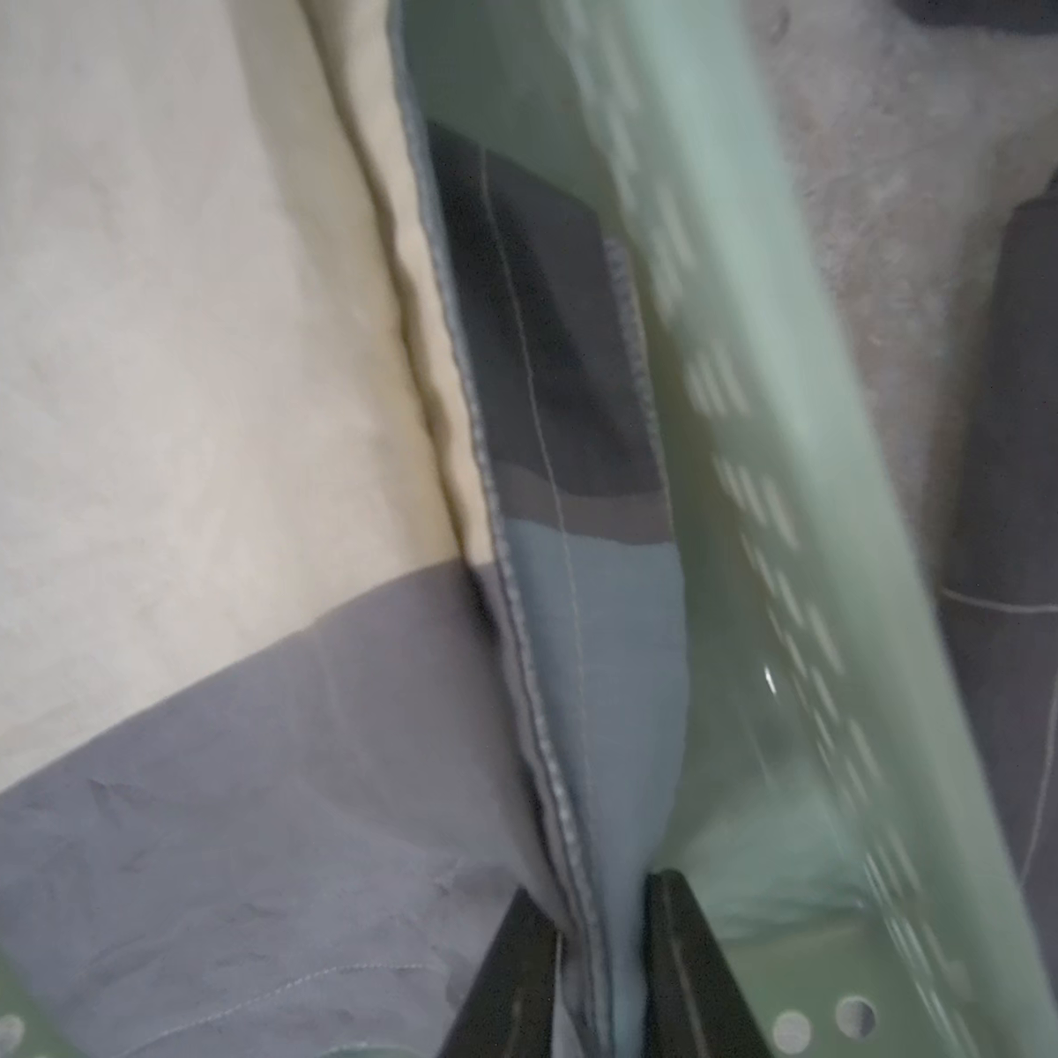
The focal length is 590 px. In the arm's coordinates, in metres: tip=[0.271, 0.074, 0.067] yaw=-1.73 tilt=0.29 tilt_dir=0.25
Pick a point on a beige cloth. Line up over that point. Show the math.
Beige cloth: at (110, 457)
Spot straight below the gripper: (611, 883)
Gap right in the picture ≈ -0.075 m
Gap up in the picture ≈ 0.063 m
Picture right, in the arm's axes = (cos(yaw), sin(yaw)) = (cos(-1.73), sin(-1.73)) = (-0.159, -0.987)
Picture up, in the arm's axes = (-sin(yaw), cos(yaw)) = (0.987, -0.159)
Move = gap right · picture right + gap up · picture up = -0.075 · (-0.159, -0.987) + 0.063 · (0.987, -0.159) = (0.074, 0.064) m
New position = tip + move = (0.271, 0.074) + (0.074, 0.064) = (0.345, 0.138) m
Distance to move = √(0.074² + 0.064²) = 0.098 m
Lined up before the move (within 0.02 m)? 0.098 ≥ 0.02, so no
